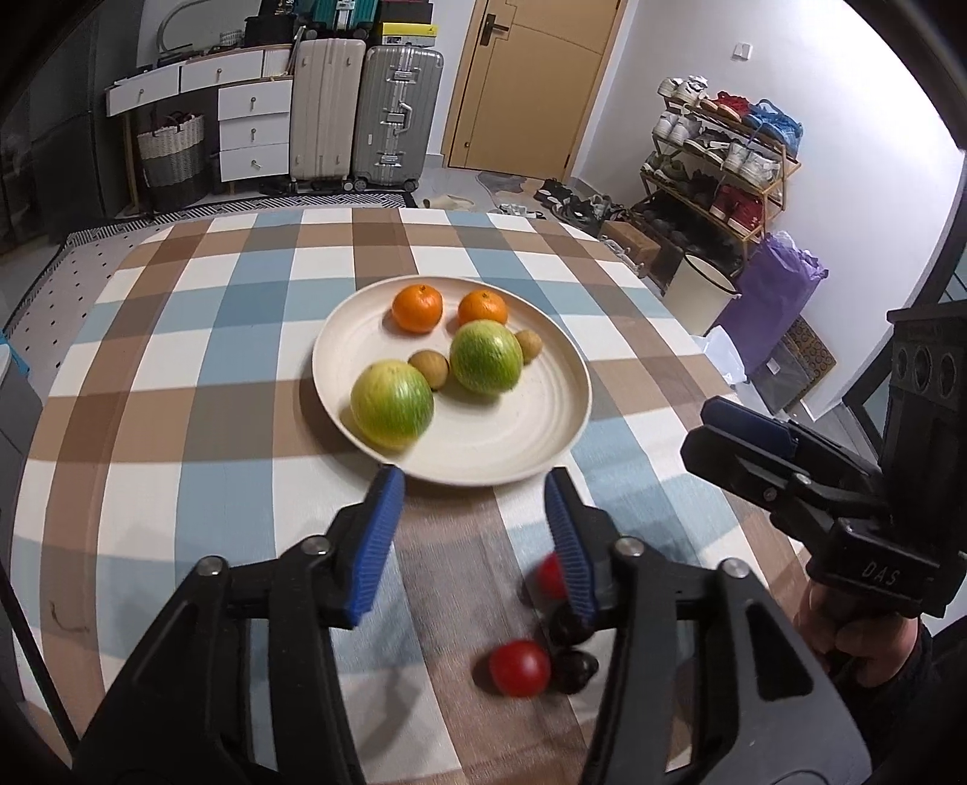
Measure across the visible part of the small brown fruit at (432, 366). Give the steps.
Real span ≈ 2.7 cm
Opposite edges: (419, 351), (445, 381)
Span in pixels = √((445 - 419)² + (381 - 351)²) = 40 px
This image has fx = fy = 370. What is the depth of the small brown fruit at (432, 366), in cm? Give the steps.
Depth = focal length × real span / span in pixels = 370 × 2.7 / 40 = 25.0 cm
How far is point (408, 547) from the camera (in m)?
0.186
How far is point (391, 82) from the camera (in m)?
1.201
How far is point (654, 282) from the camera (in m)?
1.501
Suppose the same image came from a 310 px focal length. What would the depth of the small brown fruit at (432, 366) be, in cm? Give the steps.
Depth = focal length × real span / span in pixels = 310 × 2.7 / 40 = 20.9 cm
